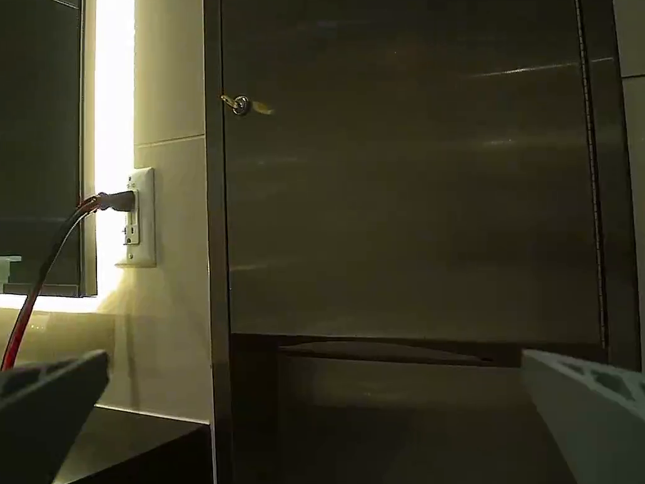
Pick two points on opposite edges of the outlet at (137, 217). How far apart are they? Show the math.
Physical size ≈ 11.8 cm
Opposite edges: (137, 169), (137, 267)
Size in the image = 267 - 169 = 98 px
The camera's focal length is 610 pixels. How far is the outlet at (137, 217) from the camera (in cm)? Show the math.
Distance = focal length · physical size / size in the image = 610 · 11.8 / 98 = 73.4 cm
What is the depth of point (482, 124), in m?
0.546
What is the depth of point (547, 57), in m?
0.520
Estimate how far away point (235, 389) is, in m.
0.665
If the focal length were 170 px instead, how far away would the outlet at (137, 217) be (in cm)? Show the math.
Distance = focal length · physical size / size in the image = 170 · 11.8 / 98 = 20.5 cm
